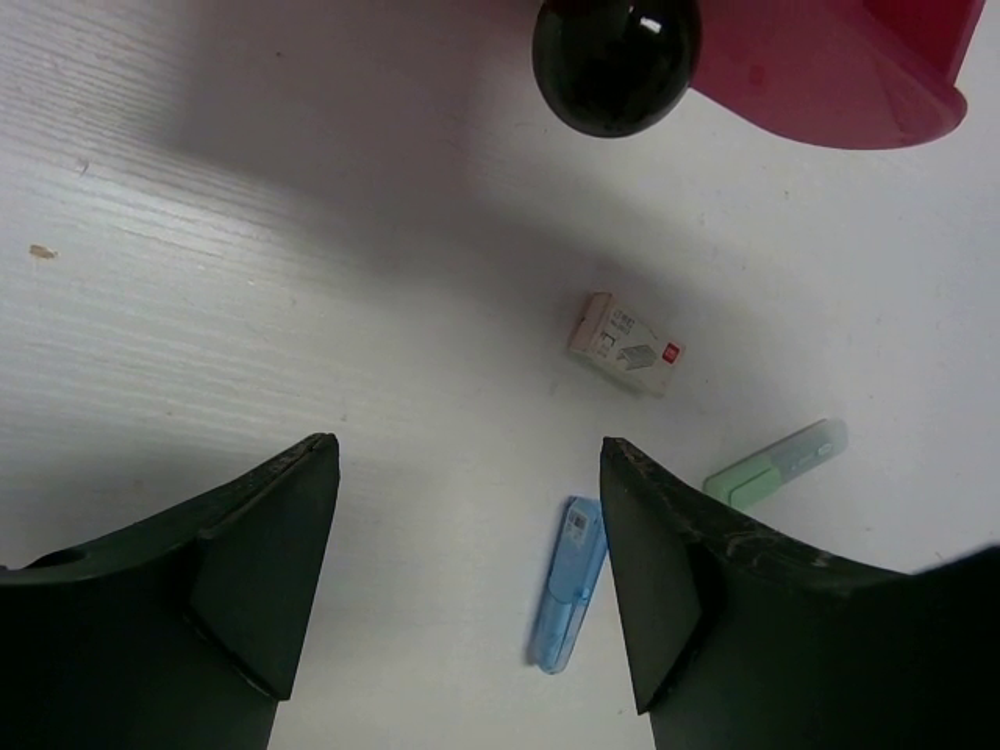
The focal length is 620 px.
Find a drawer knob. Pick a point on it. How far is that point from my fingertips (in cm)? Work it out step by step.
Where the fingertips would meet: at (466, 450), depth ≈ 14.9 cm
Drawer knob: at (613, 64), depth ≈ 10.7 cm
Ahead = object depth − fingertip depth = 10.7 − 14.9 = -4.2 cm
Right of the fingertips ≈ 2.7 cm
Down from the fingertips ≈ -7.2 cm
Total distance = √(ahead² + right² + down²) = √((-4.2)² + 2.7² + (-7.2)²) = 8.8 cm
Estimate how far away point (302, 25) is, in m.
0.214
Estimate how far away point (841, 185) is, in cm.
37.1
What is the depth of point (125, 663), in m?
0.065
